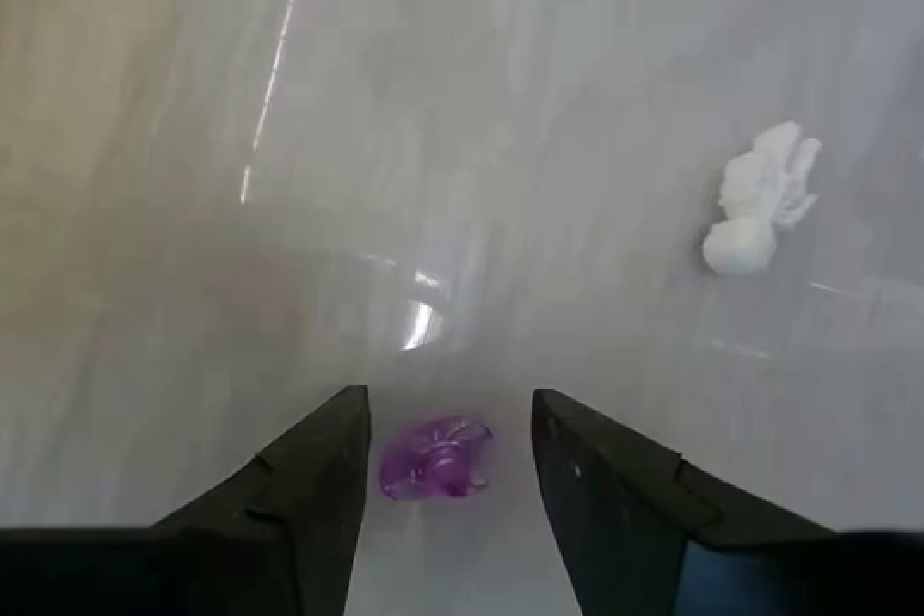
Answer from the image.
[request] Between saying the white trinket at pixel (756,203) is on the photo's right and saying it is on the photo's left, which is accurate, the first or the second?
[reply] the first
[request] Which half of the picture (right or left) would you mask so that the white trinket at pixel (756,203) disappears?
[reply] right
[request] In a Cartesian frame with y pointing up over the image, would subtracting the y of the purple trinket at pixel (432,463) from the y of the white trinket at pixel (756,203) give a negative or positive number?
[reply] positive
